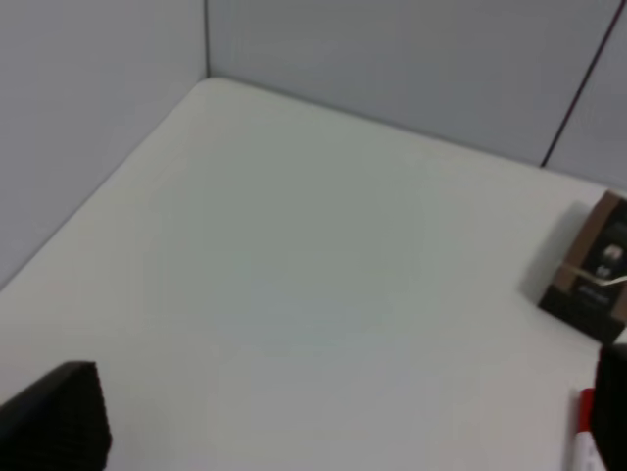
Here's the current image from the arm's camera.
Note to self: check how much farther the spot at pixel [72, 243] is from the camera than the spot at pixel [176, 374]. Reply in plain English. My estimate is 7.2 cm.
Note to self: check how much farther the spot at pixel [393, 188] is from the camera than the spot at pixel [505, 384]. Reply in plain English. My estimate is 12.8 cm.
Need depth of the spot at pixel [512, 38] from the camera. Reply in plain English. 52.9 cm.
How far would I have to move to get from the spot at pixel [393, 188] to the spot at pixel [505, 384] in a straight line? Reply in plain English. Approximately 21.4 cm.
